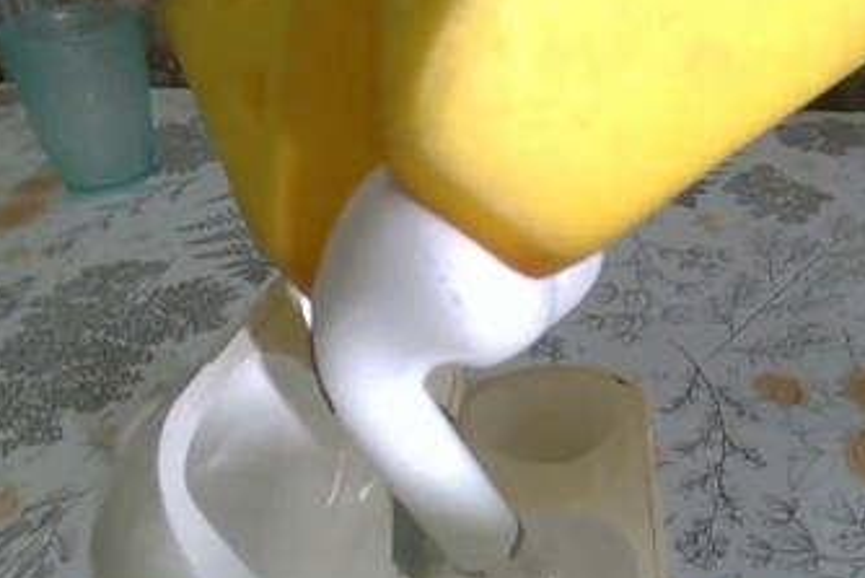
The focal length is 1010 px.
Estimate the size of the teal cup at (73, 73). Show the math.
Actual size: about 11.4 cm
Endpoints: (65, 5), (88, 190)
Size in the image = sqrt((88 - 65)^2 + (190 - 5)^2) = 186 px
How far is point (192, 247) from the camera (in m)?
0.538
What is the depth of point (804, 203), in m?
0.545
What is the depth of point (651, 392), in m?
0.407
